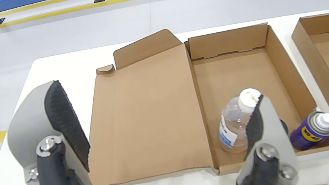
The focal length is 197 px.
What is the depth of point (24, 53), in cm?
197.1
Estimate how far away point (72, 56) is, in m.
0.634
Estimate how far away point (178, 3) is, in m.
2.041
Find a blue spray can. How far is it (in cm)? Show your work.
Pixel: (313, 129)
Endpoints: (303, 121), (323, 141)
Size in pixels = √((323 − 303)² + (141 − 121)²) = 28 px
Real size ≈ 4.5 cm
Depth = focal length × real size / size in pixels = 197 × 4.5 / 28 = 31.7 cm
